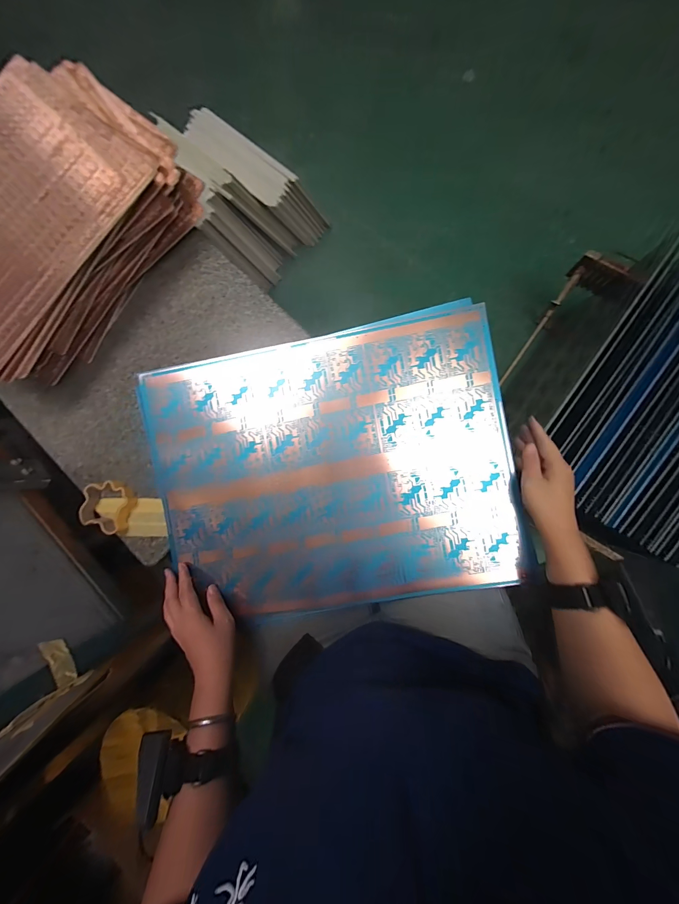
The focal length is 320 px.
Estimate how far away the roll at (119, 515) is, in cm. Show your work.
Edges: (84, 489), (135, 507)
True size ≈ 8.1 cm
Size in pixels = sqrt((135 - 84)^2 + (507 - 489)^2) = 54 px
Distance = focal length * true size / size in pixels = 320 * 8.1 / 54 = 48.0 cm
